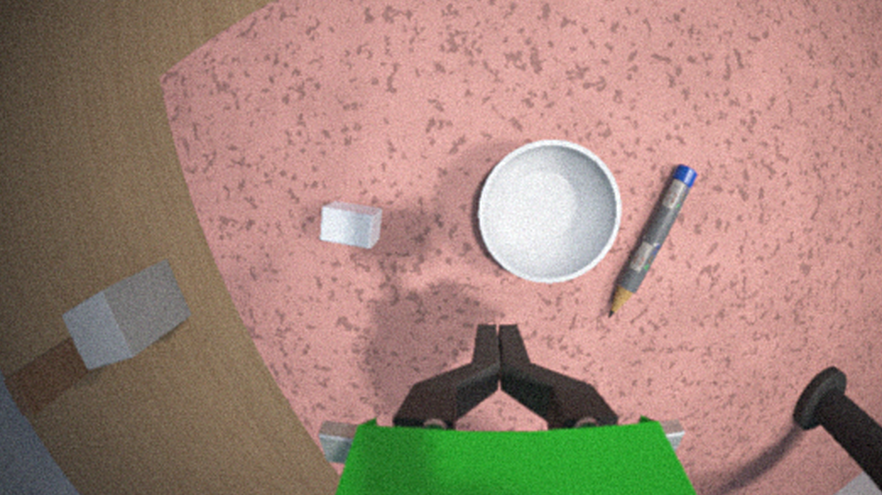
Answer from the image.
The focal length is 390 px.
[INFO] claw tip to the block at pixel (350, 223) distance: 153 millimetres
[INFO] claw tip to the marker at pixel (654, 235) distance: 182 millimetres
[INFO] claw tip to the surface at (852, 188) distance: 420 millimetres
